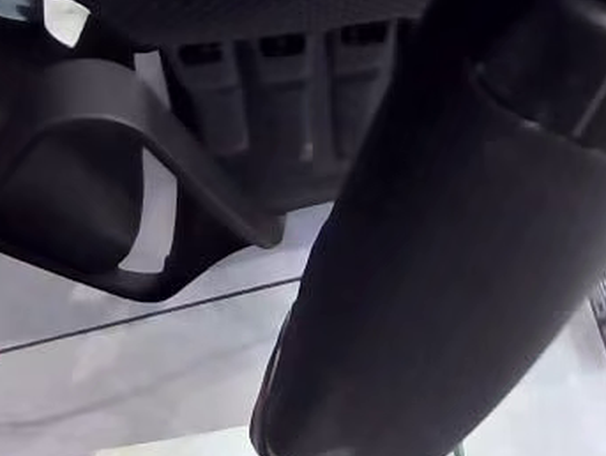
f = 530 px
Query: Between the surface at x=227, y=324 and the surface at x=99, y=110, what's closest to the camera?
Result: the surface at x=99, y=110
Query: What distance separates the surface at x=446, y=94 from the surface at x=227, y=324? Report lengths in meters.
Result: roughly 0.809 m
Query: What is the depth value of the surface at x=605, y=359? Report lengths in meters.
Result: roughly 0.683 m
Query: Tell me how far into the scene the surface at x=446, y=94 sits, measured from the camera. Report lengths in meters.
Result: roughly 0.048 m
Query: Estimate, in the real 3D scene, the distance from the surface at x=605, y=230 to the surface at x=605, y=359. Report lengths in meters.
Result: roughly 0.749 m
